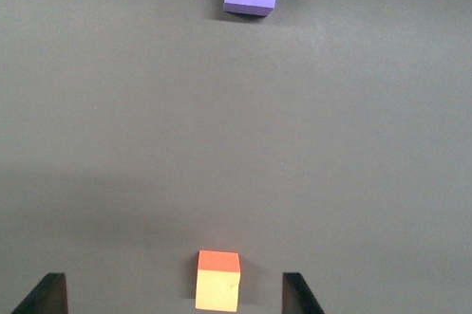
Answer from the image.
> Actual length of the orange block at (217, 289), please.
8.4 centimeters
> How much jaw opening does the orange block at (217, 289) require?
5.7 centimeters
